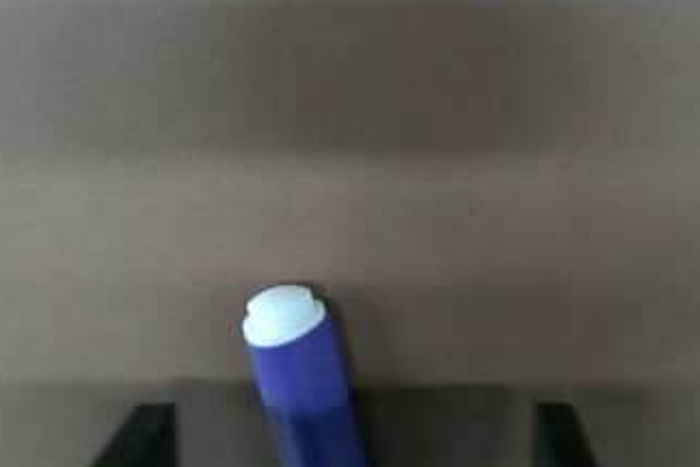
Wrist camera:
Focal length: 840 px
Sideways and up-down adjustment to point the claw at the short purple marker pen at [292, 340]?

0.009 m to the left, 0.027 m up

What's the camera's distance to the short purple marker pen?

0.142 m

